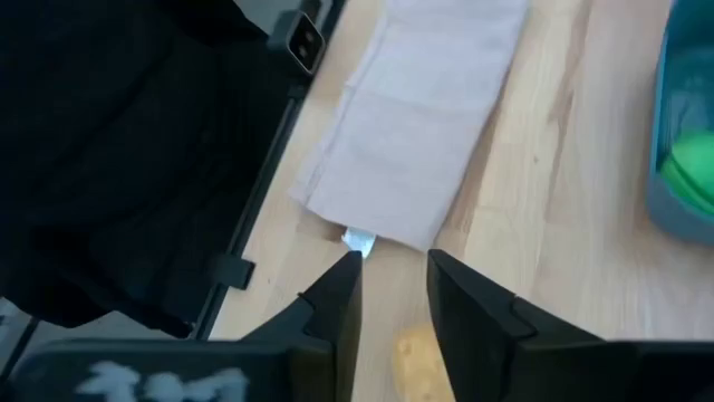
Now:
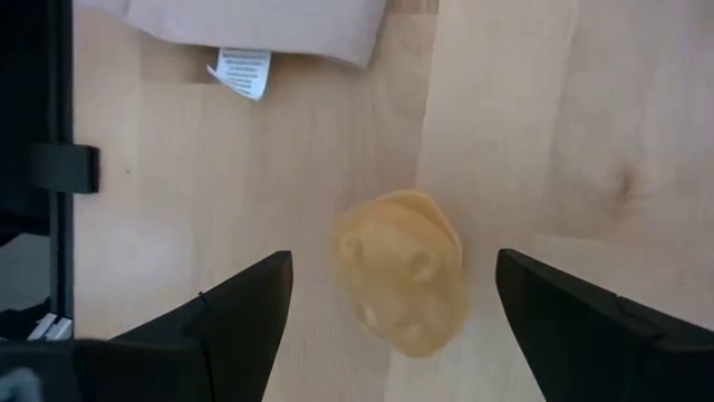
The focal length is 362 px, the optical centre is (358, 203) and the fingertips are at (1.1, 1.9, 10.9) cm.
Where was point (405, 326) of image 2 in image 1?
[428, 399]
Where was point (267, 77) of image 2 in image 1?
[371, 247]
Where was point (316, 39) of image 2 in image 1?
[403, 235]
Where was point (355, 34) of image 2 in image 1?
[422, 235]
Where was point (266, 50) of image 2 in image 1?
[373, 233]
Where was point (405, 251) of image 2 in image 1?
[434, 356]
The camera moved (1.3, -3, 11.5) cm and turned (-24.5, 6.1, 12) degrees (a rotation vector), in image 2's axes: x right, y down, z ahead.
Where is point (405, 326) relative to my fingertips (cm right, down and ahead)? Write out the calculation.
Same point in image 1: (428, 399)
Lens distortion: small
With the camera's turn undone = (428, 399) rotated by (24.5, -6.1, -12) degrees = (402, 215)
Disparity in y = 215 - 326 = -111 px
Pixels from centre = 215 - 203 = 12 px
Depth = (focal length * move down - pixels from centre * move ahead) / disparity = (362 * (-3) - 12 * 11.5) / (-111) = (-1086 - 138) / (-111) = -1224 / (-111) = 11.0 cm
Right of the camera = (x - centre x) * depth / focal length = (405 - 358) * 11.0 / 362 = 1.4 cm
Down from the camera = (y - centre y) * depth / focal length = (326 - 203) * 11.0 / 362 = 3.7 cm
From the fingertips = (right, down, depth) - fingertips = (1.4, 3.7, 11.0) - (1.1, 1.9, 10.9) = (0.3, 1.8, 0.1) cm
Is that point where the fingertips would close? no
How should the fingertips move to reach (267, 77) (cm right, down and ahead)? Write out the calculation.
Same point in image 1: (371, 247)
Lens distortion: small
With the camera's turn undone = (371, 247) rotated by (24.5, -6.1, -12) degrees = (324, 90)
Disparity in x = 324 - 267 = 57 px
Pixels from centre = 324 - 358 = -34 px
Depth = (focal length * move right - pixels from centre * move ahead) / disparity = (362 * 1.3 - (-34) * 11.5) / 57 = (470.6 - (-391)) / 57 = 861.6 / 57 = 15.1 cm
Right of the camera = (x - centre x) * depth / focal length = (267 - 358) * 15.1 / 362 = -3.8 cm
Down from the camera = (y - centre y) * depth / focal length = (77 - 203) * 15.1 / 362 = -5.3 cm
From the fingertips = (right, down, depth) - fingertips = (-3.8, -5.3, 15.1) - (1.1, 1.9, 10.9) = (-4.9, -7.2, 4.2) cm
Is that point where the fingertips would close? no
